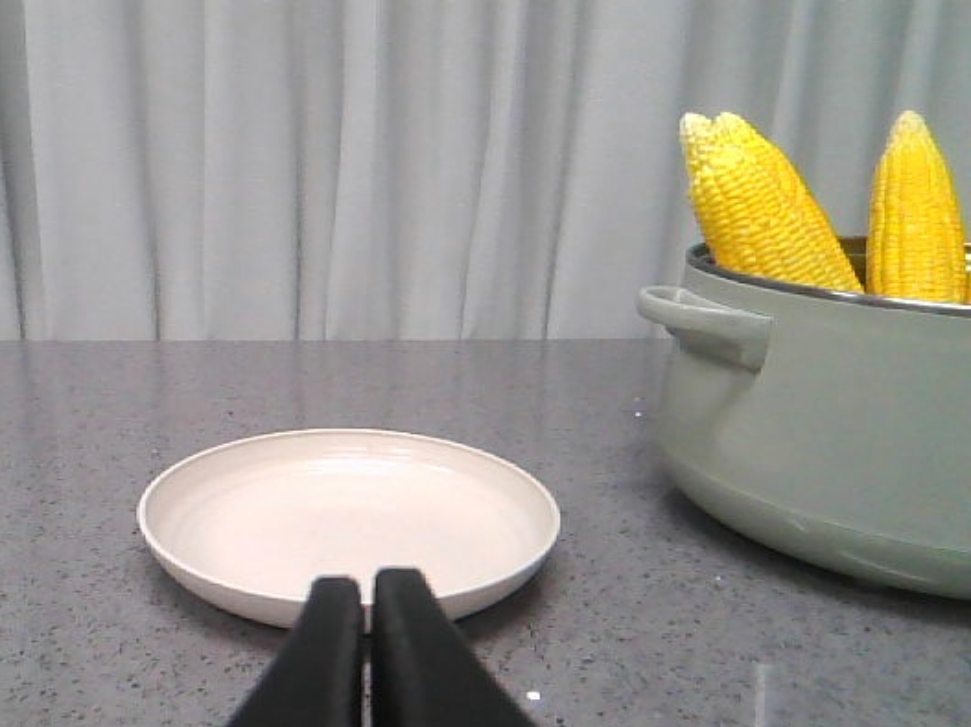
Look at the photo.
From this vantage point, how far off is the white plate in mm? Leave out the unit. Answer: 464
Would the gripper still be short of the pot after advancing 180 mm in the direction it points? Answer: Yes.
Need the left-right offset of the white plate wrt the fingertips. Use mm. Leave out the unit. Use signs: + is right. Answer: -47
